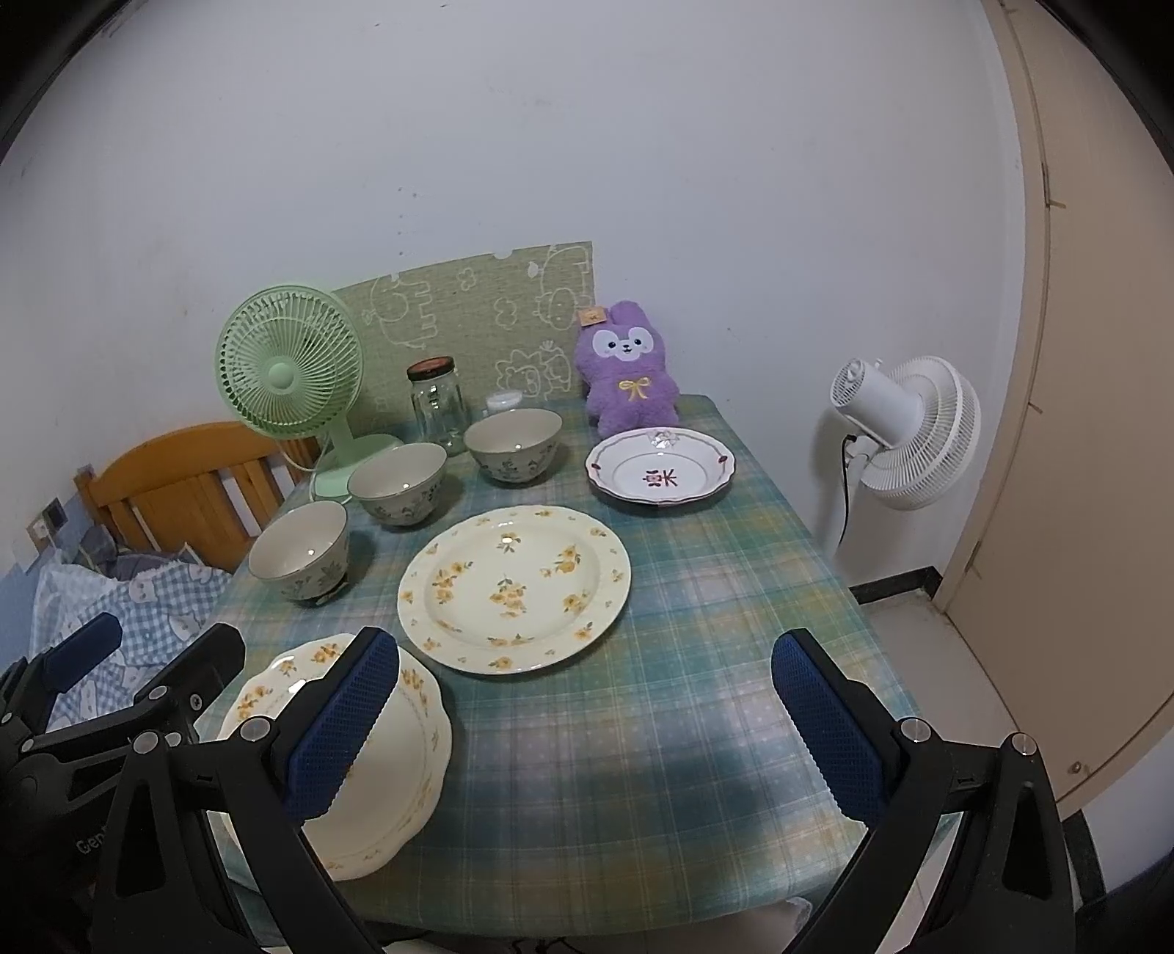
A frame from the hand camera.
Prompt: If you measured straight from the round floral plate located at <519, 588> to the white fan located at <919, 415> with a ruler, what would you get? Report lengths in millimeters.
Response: Best guess: 687mm.

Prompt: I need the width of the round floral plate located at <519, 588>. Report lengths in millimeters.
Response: The round floral plate located at <519, 588>: about 205mm.

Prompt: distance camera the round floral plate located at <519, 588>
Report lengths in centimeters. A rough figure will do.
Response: That's 41cm.

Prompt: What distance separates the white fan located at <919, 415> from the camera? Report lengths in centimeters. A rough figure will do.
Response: Somewhere near 60cm.

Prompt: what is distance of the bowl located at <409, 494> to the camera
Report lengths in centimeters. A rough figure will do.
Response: The bowl located at <409, 494> sits about 47cm away.

